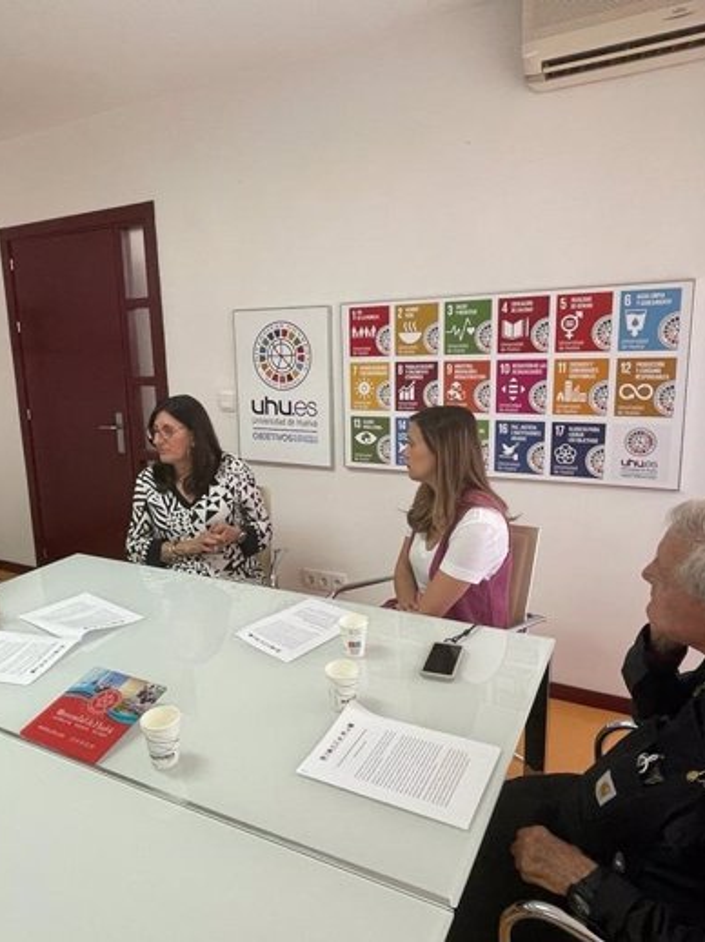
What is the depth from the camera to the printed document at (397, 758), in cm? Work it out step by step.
Opposite edges: (319, 740), (484, 794)
Real size across the line of sight ≈ 30.6 cm
Apparent size = √((484 − 319)² + (794 − 740)²) = 174 px
Focal length ≈ 620 px
Depth = focal length × real size ÷ apparent size = 620 × 30.6 ÷ 174 = 109.0 cm
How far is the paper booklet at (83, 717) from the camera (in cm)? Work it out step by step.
Opposite edges: (19, 734), (165, 690)
Real size across the line of sight ≈ 30.9 cm
Apparent size = √((165 − 19)² + (734 − 690)²) = 152 px
Depth = focal length × real size ÷ apparent size = 620 × 30.9 ÷ 152 = 126.0 cm
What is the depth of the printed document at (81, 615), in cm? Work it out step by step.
Opposite edges: (20, 618), (142, 616)
Real size across the line of sight ≈ 34.4 cm
Apparent size = √((142 − 20)² + (618 − 616)²) = 122 px
Depth = focal length × real size ÷ apparent size = 620 × 34.4 ÷ 122 = 174.8 cm
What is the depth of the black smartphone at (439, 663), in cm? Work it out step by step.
Opposite edges: (447, 641), (436, 679)
Real size across the line of sight ≈ 9.1 cm
Apparent size = √((447 − 436)² + (679 − 641)²) = 40 px
Depth = focal length × real size ÷ apparent size = 620 × 9.1 ÷ 40 = 141.1 cm
